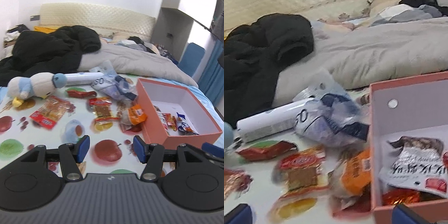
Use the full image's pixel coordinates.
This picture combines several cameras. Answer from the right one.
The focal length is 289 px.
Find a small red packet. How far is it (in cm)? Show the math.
Location: (267, 148)
Opposite edges: (238, 154), (297, 148)
Size in pixels = √((297 - 238)² + (154 - 148)²) = 59 px
Physical size ≈ 13.4 cm
Depth = focal length · physical size / size in pixels = 289 · 13.4 / 59 = 65.6 cm
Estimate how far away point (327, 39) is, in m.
1.04
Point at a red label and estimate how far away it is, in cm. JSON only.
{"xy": [303, 171], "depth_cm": 55.2}
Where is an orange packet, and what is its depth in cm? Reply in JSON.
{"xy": [354, 171], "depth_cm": 44.5}
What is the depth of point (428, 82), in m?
0.52
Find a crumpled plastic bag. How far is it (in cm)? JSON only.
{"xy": [334, 125], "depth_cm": 54.3}
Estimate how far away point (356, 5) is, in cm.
184.4
